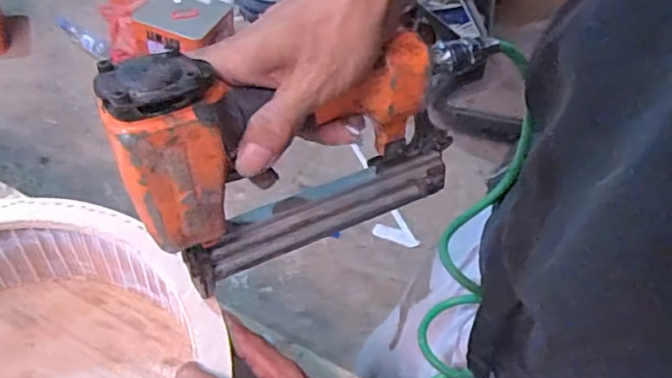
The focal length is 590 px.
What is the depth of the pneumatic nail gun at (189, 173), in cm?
38.0
